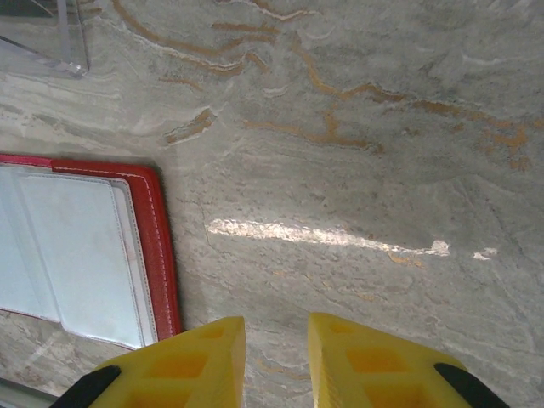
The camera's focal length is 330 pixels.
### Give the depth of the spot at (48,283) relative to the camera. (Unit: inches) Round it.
7 inches.

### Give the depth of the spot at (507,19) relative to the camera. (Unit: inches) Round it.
3 inches.

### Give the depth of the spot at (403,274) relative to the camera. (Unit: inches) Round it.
5 inches.

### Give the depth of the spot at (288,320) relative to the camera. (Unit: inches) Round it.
6 inches.

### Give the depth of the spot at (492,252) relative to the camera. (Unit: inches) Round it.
4 inches.

